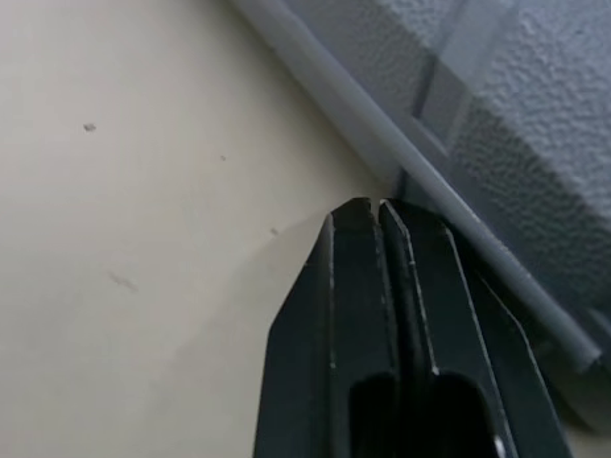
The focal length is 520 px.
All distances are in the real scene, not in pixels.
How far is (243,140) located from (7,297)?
0.055 meters

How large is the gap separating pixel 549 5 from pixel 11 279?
4.03 inches

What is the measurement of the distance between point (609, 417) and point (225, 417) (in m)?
0.058

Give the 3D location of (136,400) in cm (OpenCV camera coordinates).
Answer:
(-2.8, 2.9, 8.8)

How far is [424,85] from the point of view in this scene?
6.9 centimetres

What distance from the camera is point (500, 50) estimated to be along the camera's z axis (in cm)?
6.0

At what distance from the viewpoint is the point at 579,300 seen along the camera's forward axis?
5.9 centimetres

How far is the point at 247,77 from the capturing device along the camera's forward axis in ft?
0.411

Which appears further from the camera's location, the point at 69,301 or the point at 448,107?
the point at 69,301

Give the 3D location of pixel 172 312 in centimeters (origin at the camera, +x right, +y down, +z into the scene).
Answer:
(-2.4, 1.5, 9.6)

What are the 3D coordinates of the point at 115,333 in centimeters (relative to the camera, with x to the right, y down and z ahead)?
(-3.4, 1.9, 9.5)

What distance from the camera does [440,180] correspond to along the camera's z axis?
0.072 m

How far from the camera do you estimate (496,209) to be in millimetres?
64

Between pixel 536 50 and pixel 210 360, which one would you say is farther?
pixel 210 360

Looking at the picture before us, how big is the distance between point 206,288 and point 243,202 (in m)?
0.020

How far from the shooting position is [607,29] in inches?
2.31

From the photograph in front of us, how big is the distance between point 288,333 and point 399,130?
3.6 cm

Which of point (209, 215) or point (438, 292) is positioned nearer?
point (438, 292)

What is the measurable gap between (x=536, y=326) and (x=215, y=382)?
2.07 inches

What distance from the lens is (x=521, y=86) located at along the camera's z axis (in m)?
0.059

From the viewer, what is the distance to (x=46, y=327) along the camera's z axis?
97 mm
